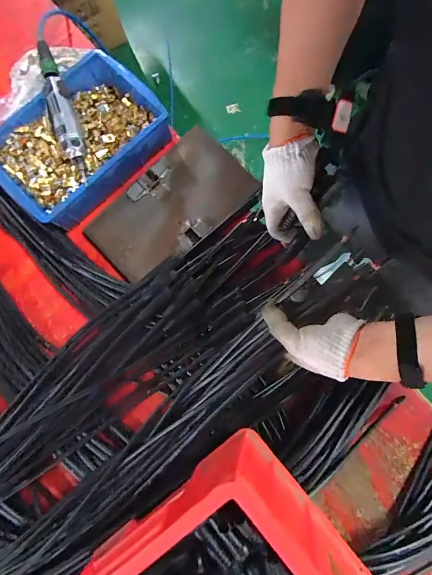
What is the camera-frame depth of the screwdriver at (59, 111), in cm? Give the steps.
Opposite edges: (37, 41), (85, 182)
Actual size parallel to the image plane ≈ 26.2 cm
Apparent size = √((85 - 37)² + (182 - 41)²) = 149 px
Focal length ≈ 350 px
Distance from the camera = focal length × actual size / apparent size = 350 × 26.2 / 149 = 61.5 cm
